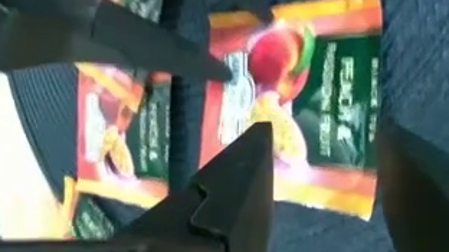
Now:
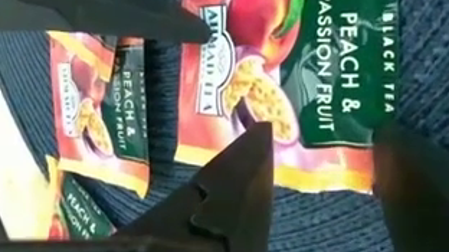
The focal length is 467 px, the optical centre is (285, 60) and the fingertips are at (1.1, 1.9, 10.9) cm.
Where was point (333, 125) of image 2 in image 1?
[330, 150]
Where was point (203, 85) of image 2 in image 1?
[225, 118]
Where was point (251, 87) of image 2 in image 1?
[267, 117]
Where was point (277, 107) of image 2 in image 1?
[288, 133]
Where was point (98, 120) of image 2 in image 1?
[122, 145]
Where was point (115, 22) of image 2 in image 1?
[161, 61]
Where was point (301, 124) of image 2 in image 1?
[308, 148]
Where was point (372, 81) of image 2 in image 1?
[361, 115]
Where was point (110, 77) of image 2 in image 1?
[137, 108]
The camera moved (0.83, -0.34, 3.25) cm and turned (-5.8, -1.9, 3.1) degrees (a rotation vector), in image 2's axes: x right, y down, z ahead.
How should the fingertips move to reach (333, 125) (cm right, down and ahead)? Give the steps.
Same point in image 1: (330, 150)
Lens distortion: small
With the camera's turn undone = (330, 150) rotated by (5.8, 1.9, -3.1) degrees = (348, 99)
Disparity in y = 99 − 125 = -26 px
Pixels from centre = 99 − 60 = 39 px
Depth = (focal length × move down − pixels from centre × move ahead) / disparity = (467 × (-0.34) − 39 × 3.25) / (-26) = (-158.78 − 126.75) / (-26) = -285.53 / (-26) = 11.0 cm
Right of the camera = (x − centre x) × depth / focal length = (333 − 285) × 11.0 / 467 = 1.1 cm
Down from the camera = (y − centre y) × depth / focal length = (125 − 60) × 11.0 / 467 = 1.5 cm
From the fingertips = (right, down, depth) − fingertips = (1.1, 1.5, 11.0) − (1.1, 1.9, 10.9) = (0.0, -0.4, 0.1) cm
Is that point where the fingertips would close? yes
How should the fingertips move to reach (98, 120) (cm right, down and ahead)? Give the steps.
Same point in image 1: (122, 145)
Lens distortion: small
With the camera's turn undone = (122, 145) rotated by (5.8, 1.9, -3.1) degrees = (145, 104)
Disparity in x = 145 − 98 = 47 px
Pixels from centre = 145 − 285 = -140 px
Depth = (focal length × move right − pixels from centre × move ahead) / disparity = (467 × 0.83 − (-140) × 3.25) / 47 = (387.61 − (-455)) / 47 = 842.61 / 47 = 17.9 cm
Right of the camera = (x − centre x) × depth / focal length = (98 − 285) × 17.9 / 467 = -7.2 cm
Down from the camera = (y − centre y) × depth / focal length = (120 − 60) × 17.9 / 467 = 2.3 cm
From the fingertips = (right, down, depth) − fingertips = (-7.2, 2.3, 17.9) − (1.1, 1.9, 10.9) = (-8.3, 0.4, 7.0) cm
Is that point where the fingertips would close? no
